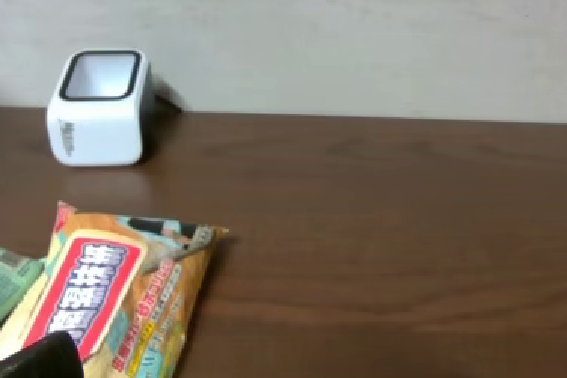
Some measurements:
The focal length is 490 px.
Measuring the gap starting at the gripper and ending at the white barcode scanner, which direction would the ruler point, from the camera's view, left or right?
left
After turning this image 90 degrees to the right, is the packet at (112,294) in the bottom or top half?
top
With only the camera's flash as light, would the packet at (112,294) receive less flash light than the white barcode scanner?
no
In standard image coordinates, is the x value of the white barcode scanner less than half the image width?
yes
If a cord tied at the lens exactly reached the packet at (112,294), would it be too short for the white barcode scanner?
yes
